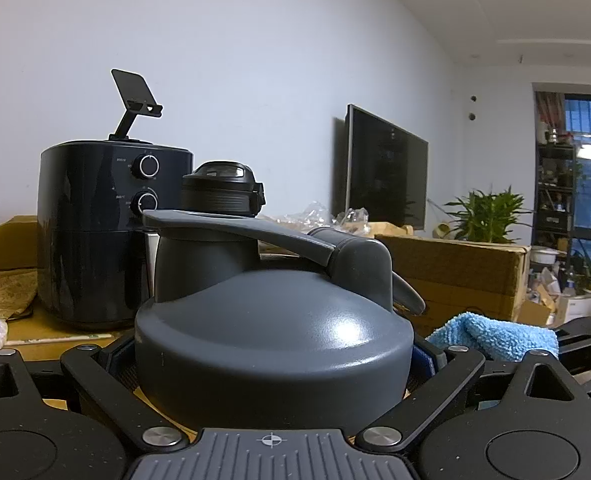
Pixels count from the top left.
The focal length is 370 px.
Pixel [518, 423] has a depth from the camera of 2.2 inches.
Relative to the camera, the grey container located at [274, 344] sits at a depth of 3.3 inches.
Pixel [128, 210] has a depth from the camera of 19.5 inches.
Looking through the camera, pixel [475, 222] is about 73.2 inches away.
